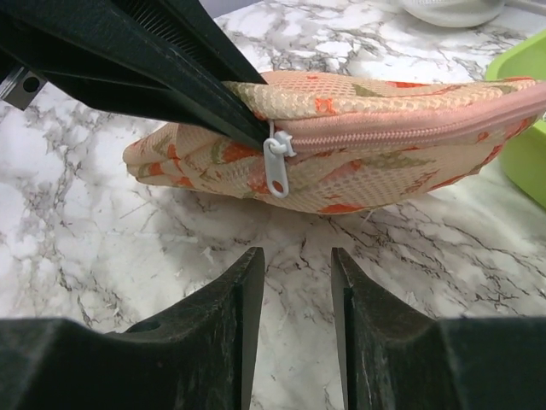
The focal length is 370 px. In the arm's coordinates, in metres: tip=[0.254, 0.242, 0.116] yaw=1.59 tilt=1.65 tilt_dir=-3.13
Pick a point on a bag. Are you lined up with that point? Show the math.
Bag: pixel (374, 141)
Where the gripper would land if lowered vertically: (295, 253)
Offset right in the image ≈ 0.030 m
Offset up in the image ≈ -0.008 m (measured in the arm's xy plane; from this camera angle, the point appears above the landing spot)
Image right, in the arm's axes = (cos(yaw), sin(yaw)) = (cos(1.59), sin(1.59)) = (-0.019, 1.000)
Image up, in the arm's axes = (-sin(yaw), cos(yaw)) = (-1.000, -0.019)
Move = offset right × image right + offset up × image up = 0.030 × (-0.019, 1.000) + (-0.008) × (-1.000, -0.019) = (0.007, 0.030) m
New position = tip + move = (0.254, 0.242) + (0.007, 0.030) = (0.261, 0.272) m
Length of the move = √(0.007² + 0.030²) = 0.031 m
Lined up (within 0.02 m)? 0.031 ≥ 0.02, so no
